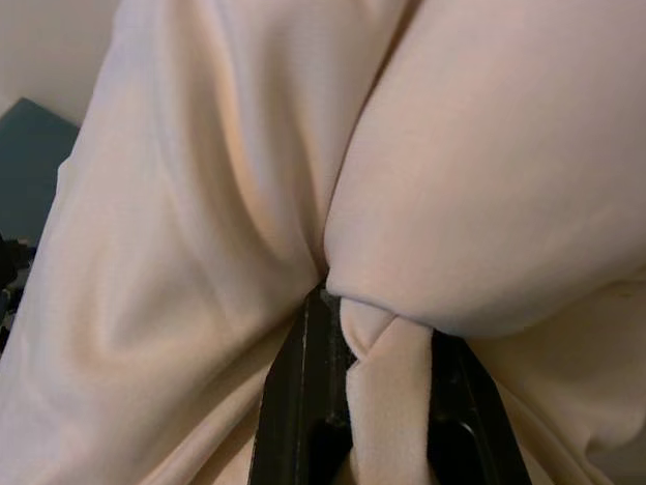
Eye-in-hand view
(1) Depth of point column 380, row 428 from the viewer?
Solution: Somewhere near 2.4 inches.
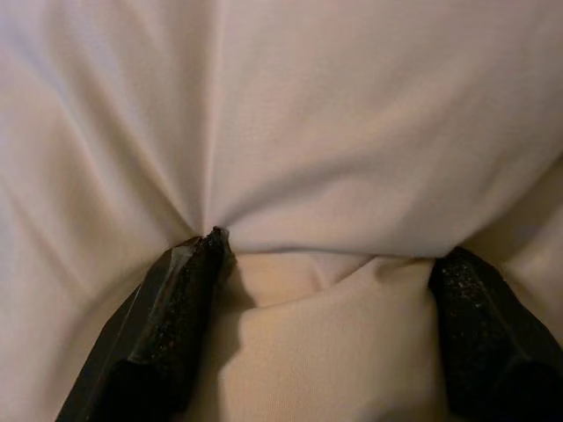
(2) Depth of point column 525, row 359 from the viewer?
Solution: Somewhere near 2.5 inches.
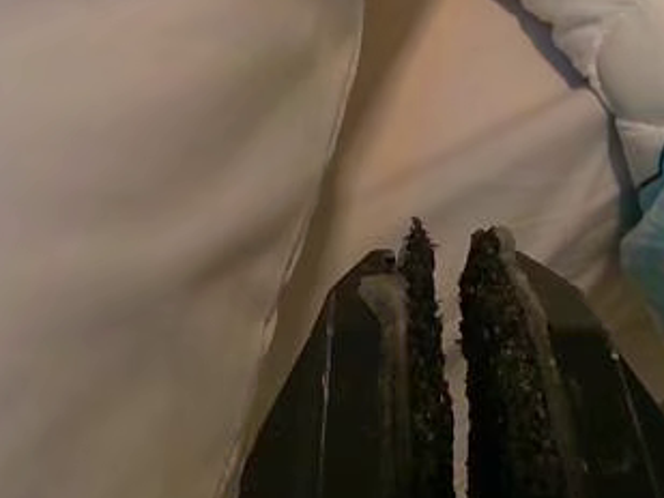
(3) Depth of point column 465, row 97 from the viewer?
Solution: Somewhere near 10.1 inches.
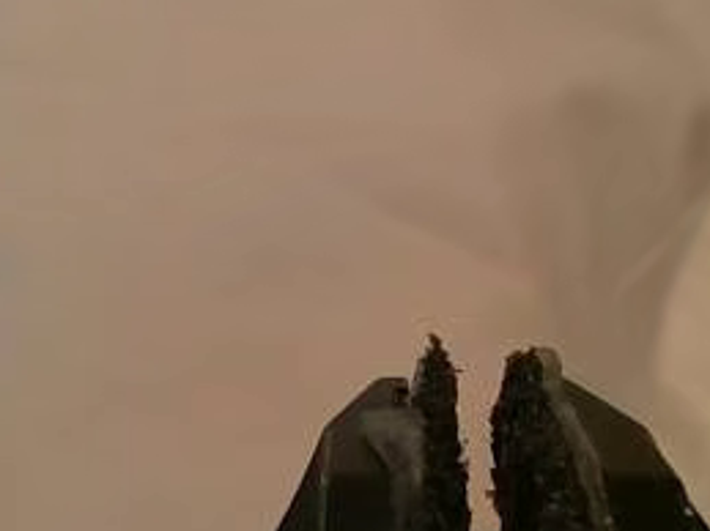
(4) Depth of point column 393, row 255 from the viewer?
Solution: Somewhere near 9.4 inches.
